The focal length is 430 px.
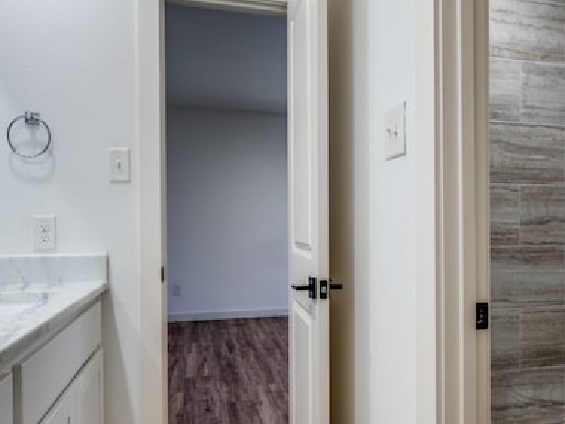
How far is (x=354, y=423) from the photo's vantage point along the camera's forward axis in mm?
1386

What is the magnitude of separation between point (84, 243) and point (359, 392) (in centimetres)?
113

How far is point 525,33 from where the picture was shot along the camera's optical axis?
2020 mm

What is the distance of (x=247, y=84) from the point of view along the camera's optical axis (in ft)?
13.5

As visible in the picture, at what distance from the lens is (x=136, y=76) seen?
1.71 meters

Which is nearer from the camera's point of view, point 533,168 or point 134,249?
point 134,249

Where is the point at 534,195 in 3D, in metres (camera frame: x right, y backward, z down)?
(1.22, -2.03, -0.08)

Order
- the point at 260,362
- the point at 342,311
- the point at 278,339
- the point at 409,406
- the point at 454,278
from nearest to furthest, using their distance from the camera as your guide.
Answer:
the point at 454,278 < the point at 409,406 < the point at 342,311 < the point at 260,362 < the point at 278,339

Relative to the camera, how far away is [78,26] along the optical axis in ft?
5.54

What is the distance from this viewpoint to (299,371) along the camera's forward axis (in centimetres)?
160

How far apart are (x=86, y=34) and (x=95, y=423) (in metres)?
1.41

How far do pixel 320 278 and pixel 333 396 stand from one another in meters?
0.59

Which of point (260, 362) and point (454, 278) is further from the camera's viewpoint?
point (260, 362)

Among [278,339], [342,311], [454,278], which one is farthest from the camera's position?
[278,339]

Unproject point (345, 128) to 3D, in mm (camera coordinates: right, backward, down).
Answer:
(219, -1469, -282)

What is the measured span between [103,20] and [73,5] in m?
0.11

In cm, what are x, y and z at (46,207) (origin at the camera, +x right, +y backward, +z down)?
(-87, -167, -2)

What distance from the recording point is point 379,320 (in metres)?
1.17

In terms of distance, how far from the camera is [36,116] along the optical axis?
1657mm

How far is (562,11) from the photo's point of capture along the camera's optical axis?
2052mm

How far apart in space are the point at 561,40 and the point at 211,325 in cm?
402

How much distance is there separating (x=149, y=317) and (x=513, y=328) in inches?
64.9

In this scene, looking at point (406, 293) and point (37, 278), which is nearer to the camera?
point (406, 293)
